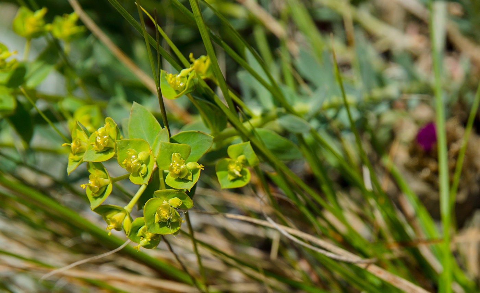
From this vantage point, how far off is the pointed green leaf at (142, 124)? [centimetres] 11.9 centimetres
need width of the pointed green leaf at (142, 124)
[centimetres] 0.8 centimetres
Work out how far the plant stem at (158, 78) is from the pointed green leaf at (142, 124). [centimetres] 1.4 centimetres
